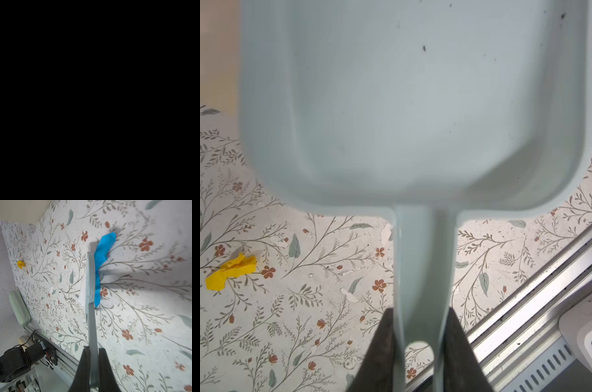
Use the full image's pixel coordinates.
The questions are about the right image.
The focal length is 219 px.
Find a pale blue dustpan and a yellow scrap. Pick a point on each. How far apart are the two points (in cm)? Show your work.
Pale blue dustpan: at (415, 101), depth ≈ 9.5 cm
Yellow scrap: at (232, 271), depth ≈ 31.1 cm
Difference in the image plane ≈ 29.6 cm
Depth difference = 31.1 - 9.5 = 21.6 cm
Distance = √(difference in the image plane² + depth difference²) = √(29.6² + 21.6²) = 36.6 cm
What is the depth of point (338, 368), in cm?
32.4
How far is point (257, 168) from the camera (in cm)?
7.1
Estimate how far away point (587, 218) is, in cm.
34.8
